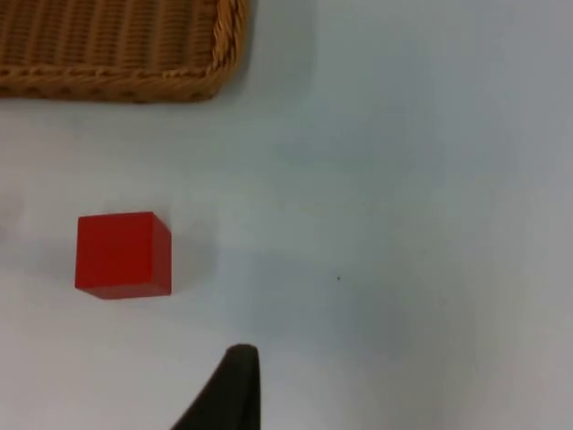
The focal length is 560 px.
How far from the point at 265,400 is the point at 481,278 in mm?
171

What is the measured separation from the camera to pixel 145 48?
46.6 cm

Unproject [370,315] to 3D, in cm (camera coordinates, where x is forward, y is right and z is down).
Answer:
(38.7, 5.8, 7.0)

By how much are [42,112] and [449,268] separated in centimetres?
33.9

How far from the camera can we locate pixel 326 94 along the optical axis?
0.45m

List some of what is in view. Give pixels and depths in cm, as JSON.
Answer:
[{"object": "cube", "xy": [124, 254], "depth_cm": 35.9}]

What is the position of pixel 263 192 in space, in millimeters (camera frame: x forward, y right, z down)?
(423, -18, -17)

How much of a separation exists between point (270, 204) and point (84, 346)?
0.543 feet

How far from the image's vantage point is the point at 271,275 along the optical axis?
401mm

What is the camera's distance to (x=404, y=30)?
0.47 metres

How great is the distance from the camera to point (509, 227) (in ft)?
1.33

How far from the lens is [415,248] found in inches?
15.84

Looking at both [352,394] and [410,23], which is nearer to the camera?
[352,394]

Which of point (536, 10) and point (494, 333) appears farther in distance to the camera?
point (536, 10)

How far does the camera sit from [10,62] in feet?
1.52

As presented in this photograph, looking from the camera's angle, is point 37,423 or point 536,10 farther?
point 536,10

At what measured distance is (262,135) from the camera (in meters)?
0.44

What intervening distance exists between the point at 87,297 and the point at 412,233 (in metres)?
0.24
